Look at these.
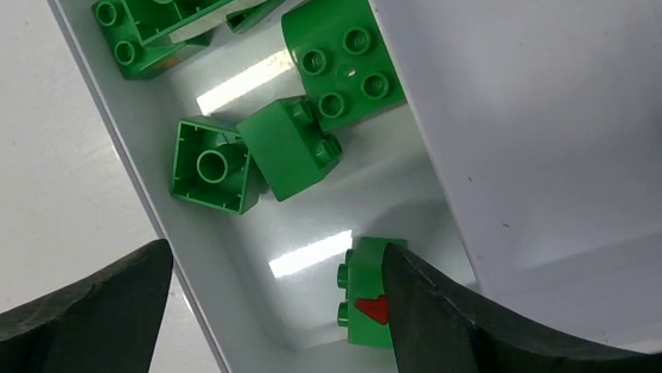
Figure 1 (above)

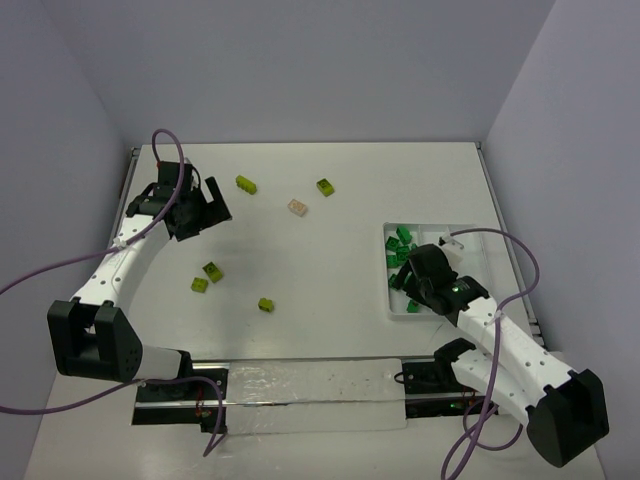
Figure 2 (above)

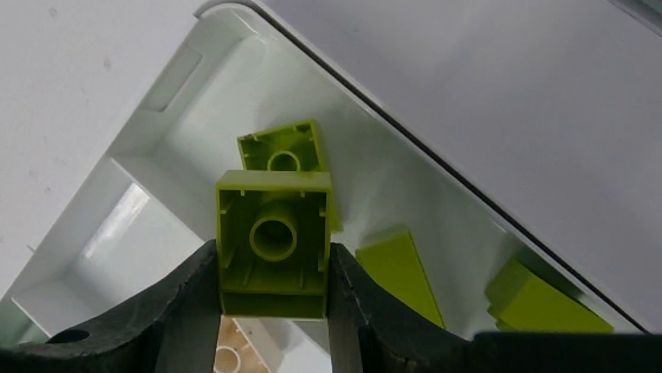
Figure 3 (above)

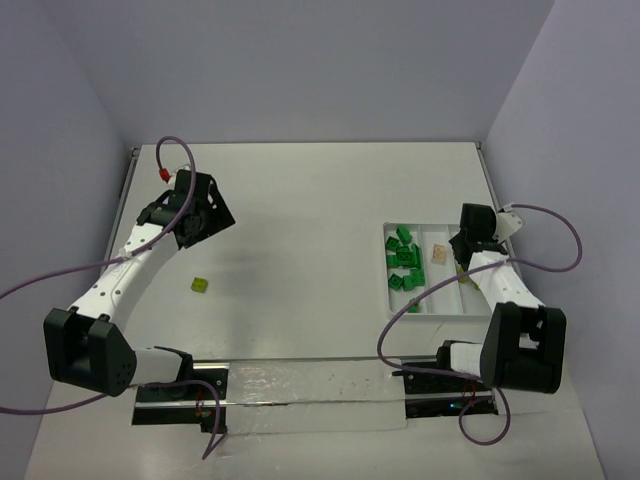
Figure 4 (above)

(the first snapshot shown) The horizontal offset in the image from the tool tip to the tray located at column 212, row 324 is 1.0 inches to the left.
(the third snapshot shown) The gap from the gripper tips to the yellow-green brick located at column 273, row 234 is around 0.4 inches.
